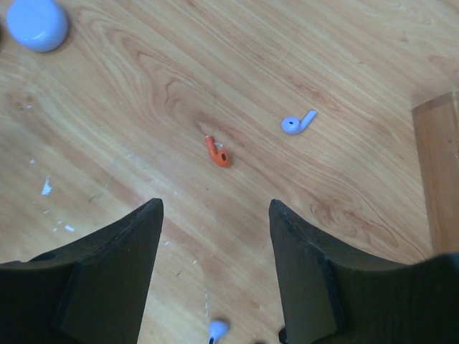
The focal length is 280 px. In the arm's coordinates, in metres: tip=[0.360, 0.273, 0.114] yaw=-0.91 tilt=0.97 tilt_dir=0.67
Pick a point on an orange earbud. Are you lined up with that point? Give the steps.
Orange earbud: at (220, 157)
Spot straight below the gripper: (221, 203)
Error right in the picture: about -0.001 m
Error up in the picture: about 0.038 m
Picture right, in the arm's axes = (cos(yaw), sin(yaw)) = (cos(-0.91), sin(-0.91)) = (0.614, -0.790)
Picture up, in the arm's axes = (-sin(yaw), cos(yaw)) = (0.790, 0.614)
Move = error right * picture right + error up * picture up = -0.001 * (0.614, -0.790) + 0.038 * (0.790, 0.614) = (0.029, 0.024) m
New position = tip + move = (0.360, 0.273) + (0.029, 0.024) = (0.389, 0.297) m
Length of the move = sqrt(0.029^2 + 0.024^2) = 0.038 m
Lined up (within 0.02 m)? 0.038 >= 0.02, so no
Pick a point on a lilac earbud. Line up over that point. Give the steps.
Lilac earbud: at (292, 127)
Spot straight below the gripper: (221, 203)
Error right in the picture: about 0.061 m
Error up in the picture: about 0.065 m
Picture right, in the arm's axes = (cos(yaw), sin(yaw)) = (cos(-0.91), sin(-0.91)) = (0.614, -0.790)
Picture up, in the arm's axes = (-sin(yaw), cos(yaw)) = (0.790, 0.614)
Move = error right * picture right + error up * picture up = 0.061 * (0.614, -0.790) + 0.065 * (0.790, 0.614) = (0.089, -0.008) m
New position = tip + move = (0.360, 0.273) + (0.089, -0.008) = (0.449, 0.265) m
Length of the move = sqrt(0.089^2 + (-0.008)^2) = 0.089 m
Lined up already (within 0.02 m)? 0.089 >= 0.02, so no
